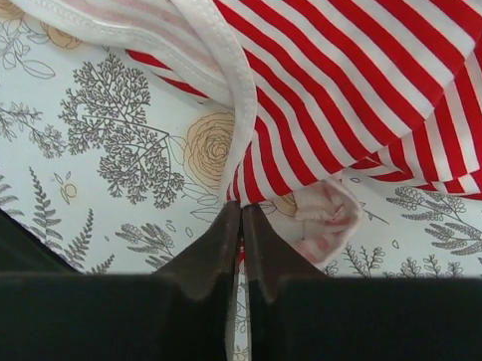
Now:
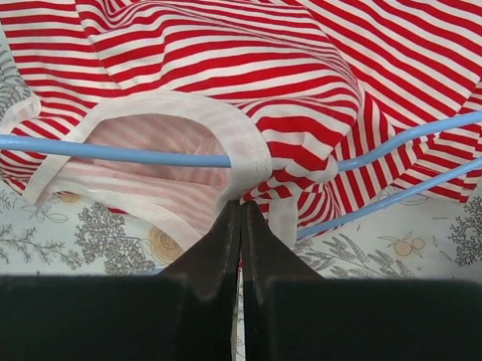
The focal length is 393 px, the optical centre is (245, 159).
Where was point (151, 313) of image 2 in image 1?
on the gripper
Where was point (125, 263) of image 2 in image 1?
[136, 167]
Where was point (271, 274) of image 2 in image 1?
on the gripper
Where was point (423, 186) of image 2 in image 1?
out of view
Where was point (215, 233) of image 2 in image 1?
on the gripper
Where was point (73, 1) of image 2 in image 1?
out of view
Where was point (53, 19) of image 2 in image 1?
out of view
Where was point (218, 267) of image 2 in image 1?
on the gripper
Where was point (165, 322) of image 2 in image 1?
on the gripper
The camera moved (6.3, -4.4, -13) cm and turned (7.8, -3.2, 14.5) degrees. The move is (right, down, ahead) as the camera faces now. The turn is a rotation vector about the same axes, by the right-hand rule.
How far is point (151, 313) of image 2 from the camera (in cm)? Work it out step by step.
In image 1: it moves with the camera, so can't triangulate
Depth by eye ≈ 3.2 cm
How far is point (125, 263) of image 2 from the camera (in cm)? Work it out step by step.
In image 1: (136, 167)
Lens distortion: small
Corrected for the turn = (136, 167) rotated by (-7.8, 3.2, -14.5) degrees = (170, 245)
Shift in x = 170 - 125 = 45 px
Pixels from centre = 170 - 245 = -75 px
Depth = (focal length × move right - pixels from centre × move ahead) / shift = (393 × 6.3 - (-75) × (-13)) / 45 = (2475.9 - 975) / 45 = 1500.9 / 45 = 33.4 cm
